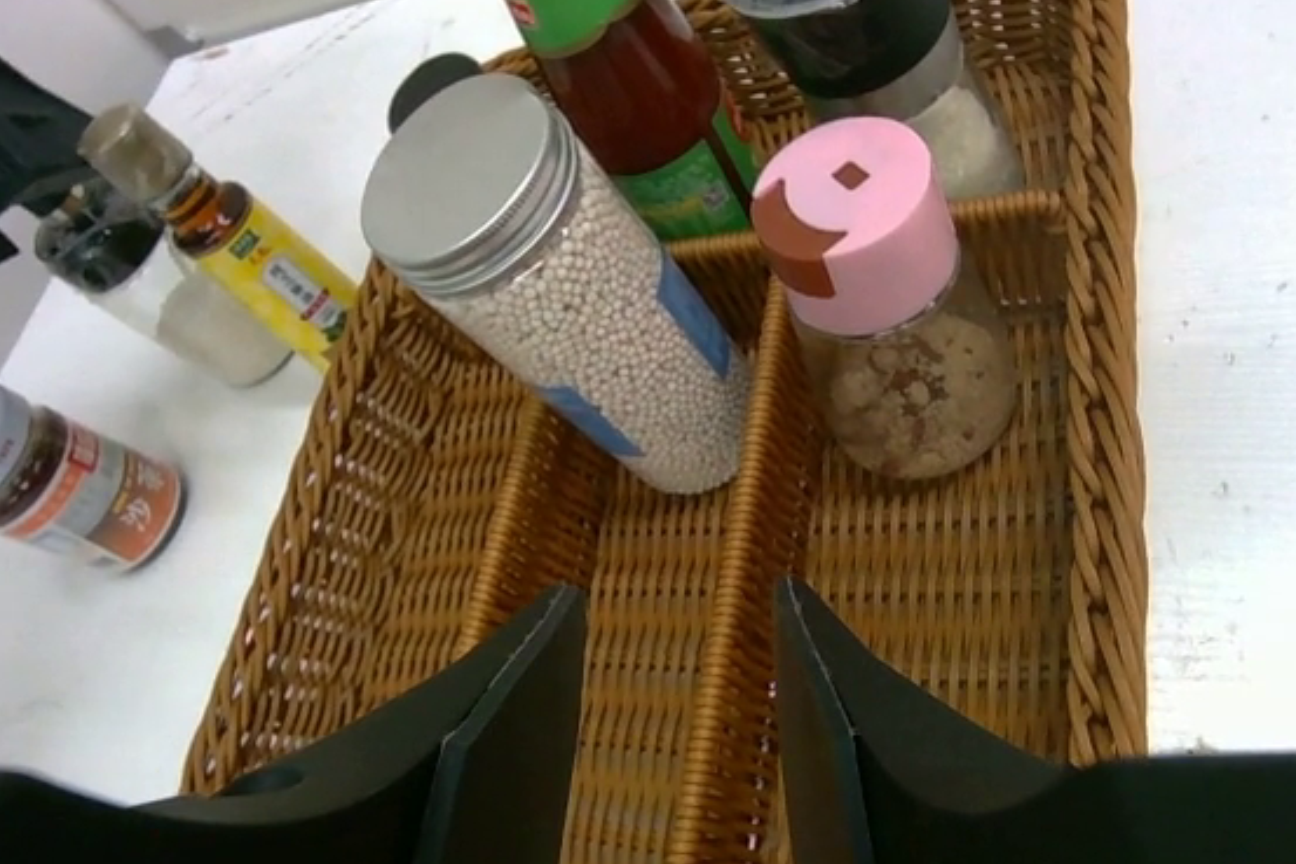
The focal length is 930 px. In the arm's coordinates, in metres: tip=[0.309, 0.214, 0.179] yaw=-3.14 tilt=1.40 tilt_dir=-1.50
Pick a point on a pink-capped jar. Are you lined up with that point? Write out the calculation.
Pink-capped jar: at (908, 357)
Spot straight below the gripper: (912, 783)
Error right in the image: about 0.028 m
Error up in the image: about 0.097 m
Image right, in the arm's axes = (cos(yaw), sin(yaw)) = (cos(-3.14), sin(-3.14)) = (-1.000, -0.002)
Image up, in the arm's axes = (-sin(yaw), cos(yaw)) = (0.002, -1.000)
Move = error right * image right + error up * image up = 0.028 * (-1.000, -0.002) + 0.097 * (0.002, -1.000) = (-0.028, -0.097) m
New position = tip + move = (0.309, 0.214) + (-0.028, -0.097) = (0.281, 0.117) m
Length of the move = sqrt((-0.028)^2 + (-0.097)^2) = 0.101 m
Lined up (within 0.02 m)? 0.101 >= 0.02, so no
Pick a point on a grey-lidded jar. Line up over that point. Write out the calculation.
Grey-lidded jar: at (493, 214)
Spot straight below the gripper: (912, 783)
Error right in the image: about -0.047 m
Error up in the image: about 0.103 m
Image right, in the arm's axes = (cos(yaw), sin(yaw)) = (cos(-3.14), sin(-3.14)) = (-1.000, -0.002)
Image up, in the arm's axes = (-sin(yaw), cos(yaw)) = (0.002, -1.000)
Move = error right * image right + error up * image up = -0.047 * (-1.000, -0.002) + 0.103 * (0.002, -1.000) = (0.047, -0.103) m
New position = tip + move = (0.309, 0.214) + (0.047, -0.103) = (0.356, 0.111) m
Length of the move = sqrt(0.047^2 + (-0.103)^2) = 0.113 m
Lined up already (within 0.02 m)? 0.113 >= 0.02, so no
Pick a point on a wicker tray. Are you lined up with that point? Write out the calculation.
Wicker tray: at (446, 497)
Spot straight below the gripper: (912, 783)
Error right in the image: about -0.180 m
Error up in the image: about 0.130 m
Image right, in the arm's axes = (cos(yaw), sin(yaw)) = (cos(-3.14), sin(-3.14)) = (-1.000, -0.002)
Image up, in the arm's axes = (-sin(yaw), cos(yaw)) = (0.002, -1.000)
Move = error right * image right + error up * image up = -0.180 * (-1.000, -0.002) + 0.130 * (0.002, -1.000) = (0.180, -0.130) m
New position = tip + move = (0.309, 0.214) + (0.180, -0.130) = (0.489, 0.084) m
Length of the move = sqrt(0.180^2 + (-0.130)^2) = 0.222 m
Lined up (within 0.02 m)? 0.222 >= 0.02, so no
